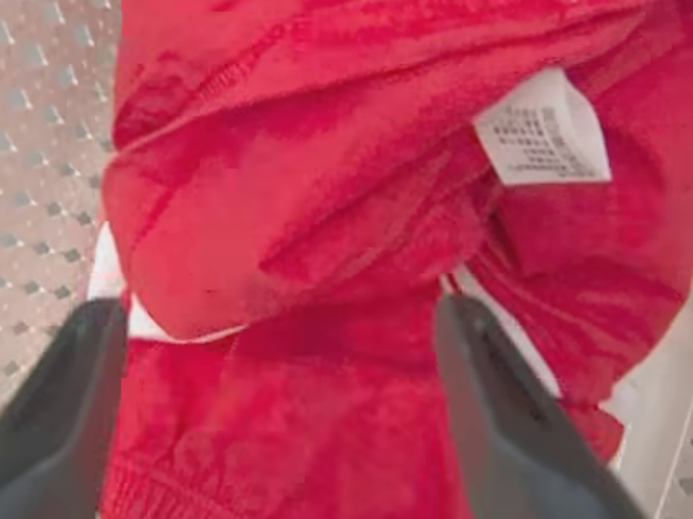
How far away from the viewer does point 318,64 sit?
0.16 metres

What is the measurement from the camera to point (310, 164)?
16.8 cm

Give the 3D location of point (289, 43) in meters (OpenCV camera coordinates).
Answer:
(-0.012, -0.045, 0.166)

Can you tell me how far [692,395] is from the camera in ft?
0.73

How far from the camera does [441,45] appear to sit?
0.507 feet

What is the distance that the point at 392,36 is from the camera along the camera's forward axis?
0.16m

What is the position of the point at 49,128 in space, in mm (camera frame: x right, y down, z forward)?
(-87, -39, 232)

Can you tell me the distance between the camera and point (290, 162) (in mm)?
169

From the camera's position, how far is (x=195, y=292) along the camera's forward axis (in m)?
0.18

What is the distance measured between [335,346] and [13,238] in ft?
0.34

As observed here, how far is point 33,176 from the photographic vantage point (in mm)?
232

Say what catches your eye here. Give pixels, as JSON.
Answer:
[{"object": "white label", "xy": [541, 128]}]

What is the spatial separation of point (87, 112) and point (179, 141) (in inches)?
3.04
